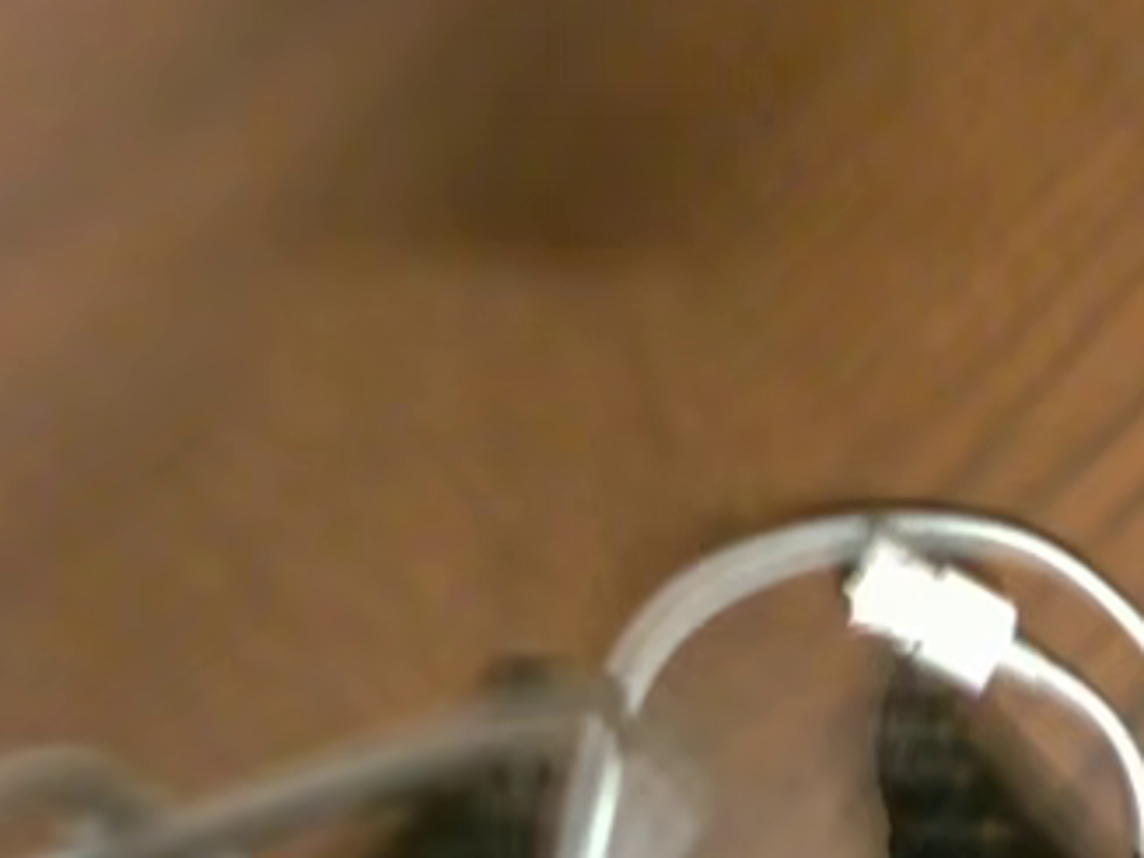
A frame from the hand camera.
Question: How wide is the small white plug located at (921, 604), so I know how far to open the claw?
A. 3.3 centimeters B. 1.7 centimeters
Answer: B

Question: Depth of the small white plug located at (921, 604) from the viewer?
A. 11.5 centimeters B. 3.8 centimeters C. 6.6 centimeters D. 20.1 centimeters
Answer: D

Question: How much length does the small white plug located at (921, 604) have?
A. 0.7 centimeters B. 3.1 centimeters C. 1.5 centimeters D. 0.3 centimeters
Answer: B

